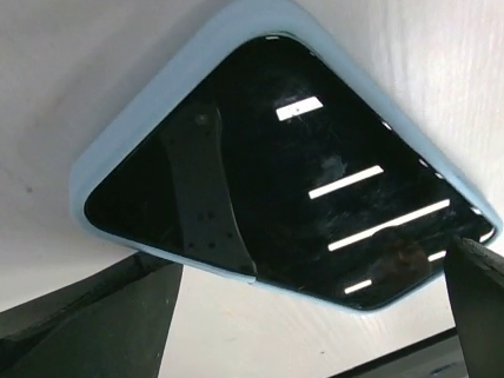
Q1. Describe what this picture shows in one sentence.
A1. A glossy black, phone-like object with a light blue rim lies on a pale surface, reflecting bright strips of light and a dark bracket-like shape, with dark gripper fingers at the lower edges of the view.

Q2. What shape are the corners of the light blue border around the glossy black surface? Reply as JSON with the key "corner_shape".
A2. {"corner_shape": "rounded"}

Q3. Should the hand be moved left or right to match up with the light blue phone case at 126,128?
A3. left

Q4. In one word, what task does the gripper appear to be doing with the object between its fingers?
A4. Grasping

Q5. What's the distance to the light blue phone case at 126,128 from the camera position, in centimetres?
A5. 10.7 centimetres

